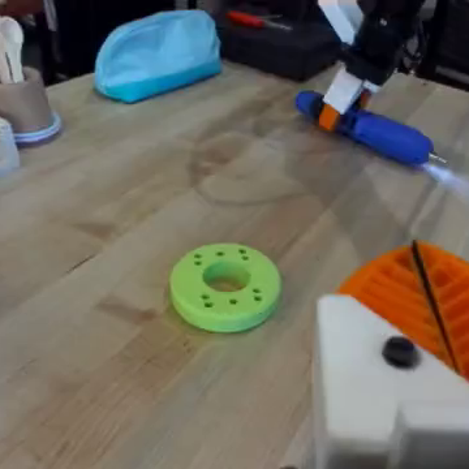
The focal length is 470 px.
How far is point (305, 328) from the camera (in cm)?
37.6
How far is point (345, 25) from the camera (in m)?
0.564
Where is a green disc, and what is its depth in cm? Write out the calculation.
Pixel: (224, 275)
Edge pixels: (171, 287), (280, 287)
Size in the image = 280 − 171 = 109 px
Actual size ≈ 8.6 cm
Distance from the camera = focal length × actual size ÷ size in the image = 470 × 8.6 ÷ 109 = 37.1 cm
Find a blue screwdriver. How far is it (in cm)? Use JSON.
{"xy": [386, 136], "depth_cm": 61.7}
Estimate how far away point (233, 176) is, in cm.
54.4
